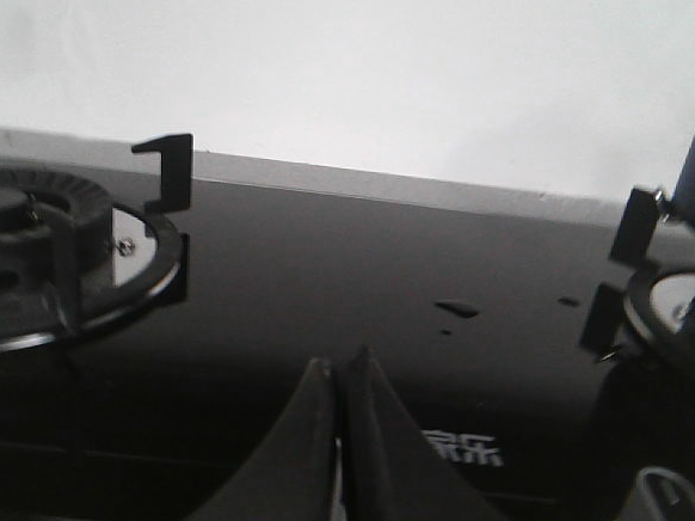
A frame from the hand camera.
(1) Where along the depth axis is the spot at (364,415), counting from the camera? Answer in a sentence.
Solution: The spot at (364,415) sits 90 mm from the camera.
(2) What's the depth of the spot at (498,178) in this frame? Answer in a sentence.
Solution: From the viewpoint of this photo, the spot at (498,178) is 558 mm away.
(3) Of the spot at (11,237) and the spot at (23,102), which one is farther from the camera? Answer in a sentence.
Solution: As for the spot at (23,102) and the spot at (11,237), the farther away is the spot at (23,102).
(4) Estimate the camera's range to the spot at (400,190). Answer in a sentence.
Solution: The z-distance from the camera to the spot at (400,190) is 515 mm.
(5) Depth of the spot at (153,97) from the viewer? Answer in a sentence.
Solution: Looking through the camera, the spot at (153,97) is about 519 mm away.
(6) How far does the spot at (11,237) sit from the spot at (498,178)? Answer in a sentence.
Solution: Between the spot at (498,178) and the spot at (11,237), the distance is 423 mm.
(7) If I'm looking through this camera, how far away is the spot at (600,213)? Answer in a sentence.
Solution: From where the picture was taken, the spot at (600,213) is about 544 mm away.
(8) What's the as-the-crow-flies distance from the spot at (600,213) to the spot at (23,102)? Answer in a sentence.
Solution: The estimated distance from the spot at (23,102) to the spot at (600,213) is 529 mm.
